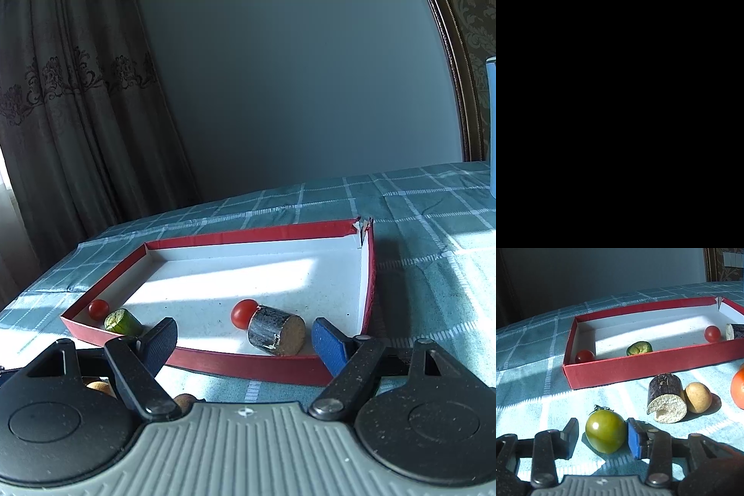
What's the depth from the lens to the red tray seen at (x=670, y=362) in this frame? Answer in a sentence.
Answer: It's 8.6 in away.
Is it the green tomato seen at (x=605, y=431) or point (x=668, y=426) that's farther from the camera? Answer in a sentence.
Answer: The farther one is point (x=668, y=426).
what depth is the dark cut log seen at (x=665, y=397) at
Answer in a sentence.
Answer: It's 6.2 in away.
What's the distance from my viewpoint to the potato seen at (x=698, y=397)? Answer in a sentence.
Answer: The camera is 6.4 in from the potato seen at (x=698, y=397).
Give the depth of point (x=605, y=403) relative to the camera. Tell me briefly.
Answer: Depth: 8.1 in.
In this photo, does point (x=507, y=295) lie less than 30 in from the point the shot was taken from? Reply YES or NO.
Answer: NO
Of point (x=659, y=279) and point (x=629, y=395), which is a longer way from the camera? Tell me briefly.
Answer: Probably point (x=659, y=279).
